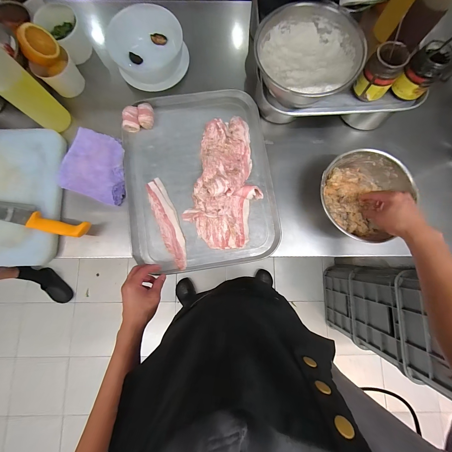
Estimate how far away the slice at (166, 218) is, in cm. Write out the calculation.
Edge pixels: (152, 179), (184, 269)
Physical size: about 23.3 cm
Size in pixels = sqrt((184 - 152)^2 + (269 - 179)^2) = 96 px
Focal length: about 220 px
Distance from the camera = focal length * physical size / size in pixels = 220 * 23.3 / 96 = 53.4 cm
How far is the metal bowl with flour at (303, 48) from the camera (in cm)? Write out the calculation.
Edge pixels: (254, 54), (367, 54)
Physical size: about 22.4 cm
Size in pixels = 367 - 254 = 113 px
Distance from the camera = focal length * physical size / size in pixels = 220 * 22.4 / 113 = 43.6 cm
